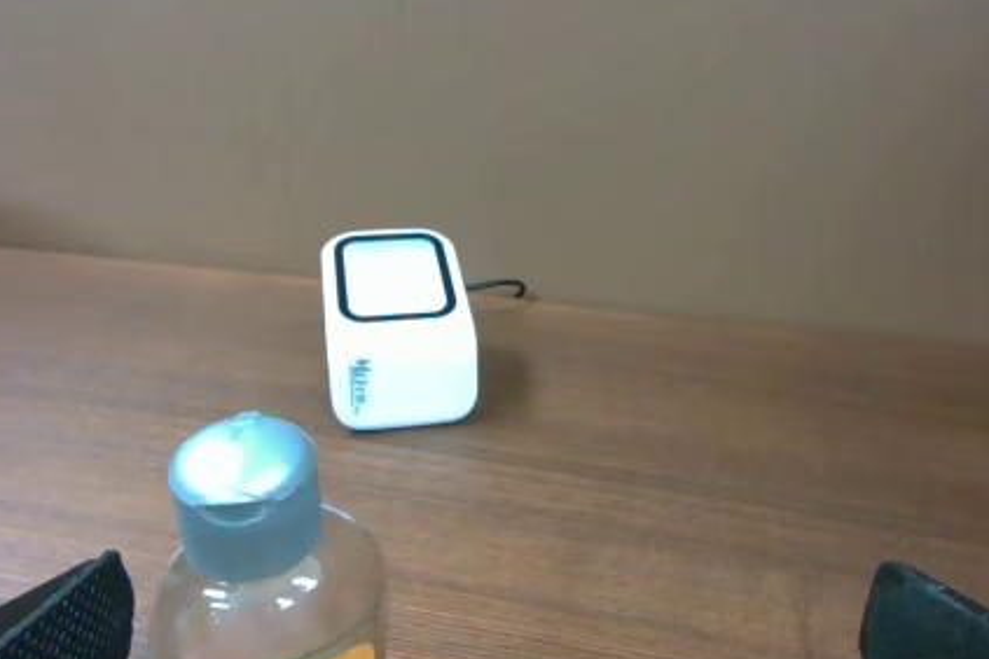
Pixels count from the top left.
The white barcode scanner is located 0.376 m from the end effector's fingertips.
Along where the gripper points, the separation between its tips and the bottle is 0.054 m.
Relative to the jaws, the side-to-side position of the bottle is 0.051 m to the left.
